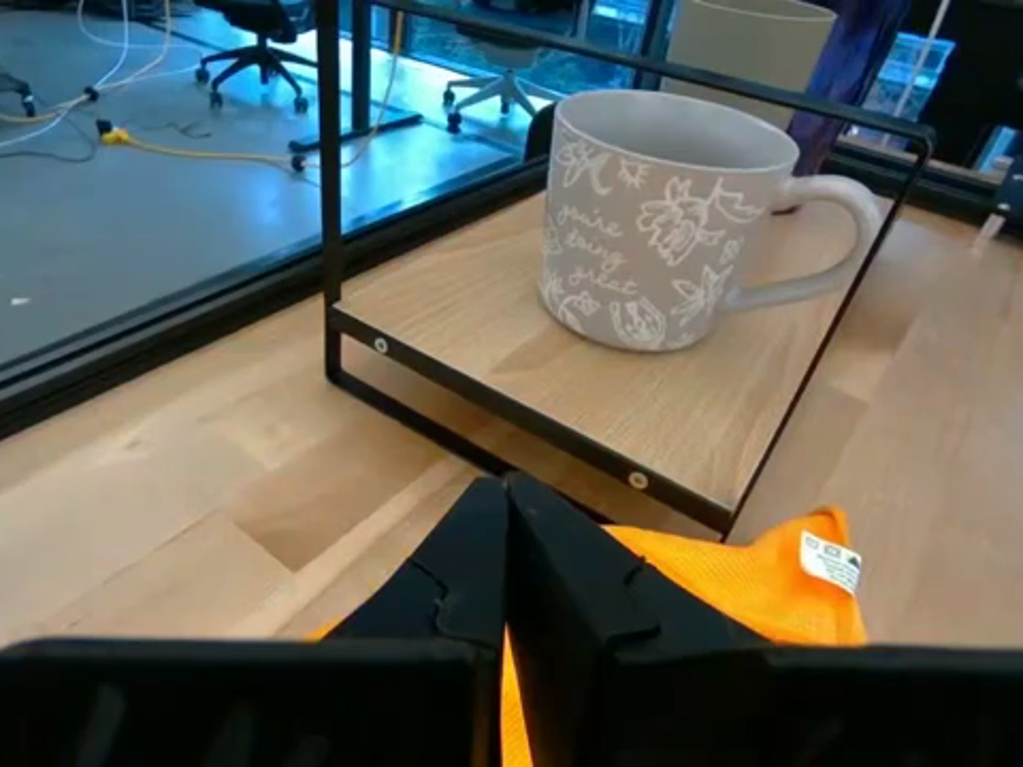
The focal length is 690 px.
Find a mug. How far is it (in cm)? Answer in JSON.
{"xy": [659, 216], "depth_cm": 28.5}
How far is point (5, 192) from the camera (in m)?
2.53
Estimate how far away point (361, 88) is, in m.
3.33
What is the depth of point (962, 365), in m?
0.44
